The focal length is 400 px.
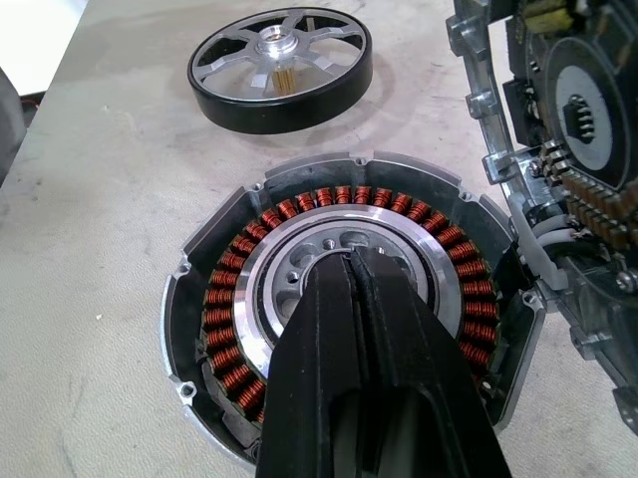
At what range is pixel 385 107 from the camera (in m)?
0.19

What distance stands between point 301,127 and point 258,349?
0.371 feet

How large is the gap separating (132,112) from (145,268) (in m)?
0.11

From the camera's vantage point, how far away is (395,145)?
172 mm

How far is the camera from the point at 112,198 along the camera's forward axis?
17.9 cm

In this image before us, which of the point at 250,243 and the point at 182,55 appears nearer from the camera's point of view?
the point at 250,243

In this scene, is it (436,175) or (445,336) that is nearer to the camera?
(445,336)

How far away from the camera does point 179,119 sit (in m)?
0.21

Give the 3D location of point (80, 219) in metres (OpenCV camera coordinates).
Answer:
(-0.105, -0.007, 0.172)

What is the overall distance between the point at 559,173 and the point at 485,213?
0.04 m

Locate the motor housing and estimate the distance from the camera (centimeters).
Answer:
(277, 181), 12.8 centimeters

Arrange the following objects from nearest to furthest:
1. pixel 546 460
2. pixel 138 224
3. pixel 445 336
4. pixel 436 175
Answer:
1. pixel 445 336
2. pixel 546 460
3. pixel 436 175
4. pixel 138 224

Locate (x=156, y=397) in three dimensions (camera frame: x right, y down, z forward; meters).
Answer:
(-0.051, 0.051, 0.121)

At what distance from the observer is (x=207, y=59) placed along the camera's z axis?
0.20m

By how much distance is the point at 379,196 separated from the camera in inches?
4.91

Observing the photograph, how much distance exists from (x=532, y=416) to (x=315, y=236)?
0.07 meters

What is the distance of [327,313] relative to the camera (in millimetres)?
68

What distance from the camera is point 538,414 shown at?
101mm
